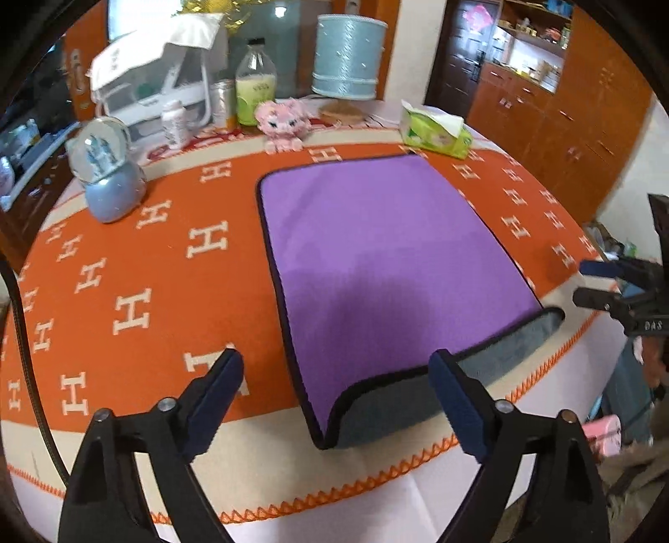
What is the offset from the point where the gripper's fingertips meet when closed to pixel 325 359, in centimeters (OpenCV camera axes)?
(-0.6, 2.3, 5.9)

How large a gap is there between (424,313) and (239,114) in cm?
45.7

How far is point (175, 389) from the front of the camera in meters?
0.165

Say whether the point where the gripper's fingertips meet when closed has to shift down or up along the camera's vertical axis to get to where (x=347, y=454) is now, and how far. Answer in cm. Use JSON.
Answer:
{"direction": "down", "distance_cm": 8.7}

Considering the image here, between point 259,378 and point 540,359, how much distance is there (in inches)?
11.10

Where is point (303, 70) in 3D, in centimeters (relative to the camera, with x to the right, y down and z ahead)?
(-8.6, -62.4, 56.0)

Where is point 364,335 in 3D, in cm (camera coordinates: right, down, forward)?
(2.5, 4.2, 20.4)

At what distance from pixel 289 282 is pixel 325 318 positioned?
47 mm

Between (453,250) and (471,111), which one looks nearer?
(453,250)

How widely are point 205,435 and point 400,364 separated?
0.517ft

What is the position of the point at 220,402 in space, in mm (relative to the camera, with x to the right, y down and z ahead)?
(-43, 46, 85)

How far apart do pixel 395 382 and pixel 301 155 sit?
35.3 cm

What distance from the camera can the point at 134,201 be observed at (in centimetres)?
26.9

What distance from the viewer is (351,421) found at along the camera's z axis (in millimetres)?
148

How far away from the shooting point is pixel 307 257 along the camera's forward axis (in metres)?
0.244

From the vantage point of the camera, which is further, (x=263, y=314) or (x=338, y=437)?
(x=263, y=314)

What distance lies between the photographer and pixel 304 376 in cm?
18.1

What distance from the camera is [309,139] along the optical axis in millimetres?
411

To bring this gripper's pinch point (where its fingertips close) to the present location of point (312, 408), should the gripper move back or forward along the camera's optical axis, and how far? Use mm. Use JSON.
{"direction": "forward", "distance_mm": 38}

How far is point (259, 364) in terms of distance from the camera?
7.36 inches

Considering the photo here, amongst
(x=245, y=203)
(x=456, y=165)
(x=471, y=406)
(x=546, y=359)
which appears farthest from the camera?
(x=456, y=165)

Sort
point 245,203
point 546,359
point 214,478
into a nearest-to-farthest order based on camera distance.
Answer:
point 214,478
point 546,359
point 245,203

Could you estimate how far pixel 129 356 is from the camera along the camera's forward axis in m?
0.171

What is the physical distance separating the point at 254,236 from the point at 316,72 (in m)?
0.391

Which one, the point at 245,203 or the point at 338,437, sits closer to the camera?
the point at 338,437

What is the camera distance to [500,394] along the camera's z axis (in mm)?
183

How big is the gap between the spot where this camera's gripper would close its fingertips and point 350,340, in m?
0.072
